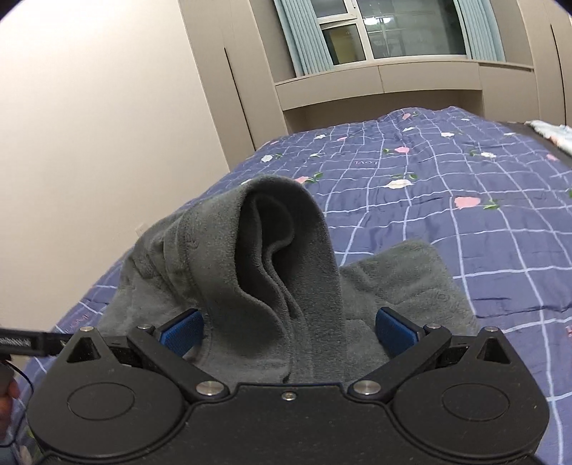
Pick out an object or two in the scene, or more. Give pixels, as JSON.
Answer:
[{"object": "pants", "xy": [286, 250]}, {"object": "curtained window", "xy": [389, 32]}]

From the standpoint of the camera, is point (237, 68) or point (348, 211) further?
point (237, 68)

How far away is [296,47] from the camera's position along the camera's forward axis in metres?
1.728

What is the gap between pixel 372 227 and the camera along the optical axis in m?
0.342

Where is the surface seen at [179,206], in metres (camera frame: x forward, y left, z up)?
(1.560, 0.693, 0.253)

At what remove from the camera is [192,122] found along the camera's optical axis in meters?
1.641

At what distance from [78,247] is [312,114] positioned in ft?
5.702

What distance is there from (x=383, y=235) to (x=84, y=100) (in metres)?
1.444

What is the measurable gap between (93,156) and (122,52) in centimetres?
68.8

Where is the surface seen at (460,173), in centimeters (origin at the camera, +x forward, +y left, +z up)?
(39.3, -30.3, 13.0)

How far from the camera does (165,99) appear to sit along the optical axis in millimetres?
1389

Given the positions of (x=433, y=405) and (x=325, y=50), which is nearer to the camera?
(x=433, y=405)

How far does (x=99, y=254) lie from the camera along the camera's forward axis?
104.1 cm

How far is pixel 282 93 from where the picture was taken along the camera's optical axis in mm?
1622

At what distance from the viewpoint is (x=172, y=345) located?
0.098 m

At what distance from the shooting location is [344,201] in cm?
43.4

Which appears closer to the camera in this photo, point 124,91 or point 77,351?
point 77,351

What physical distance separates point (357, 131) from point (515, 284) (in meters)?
0.928
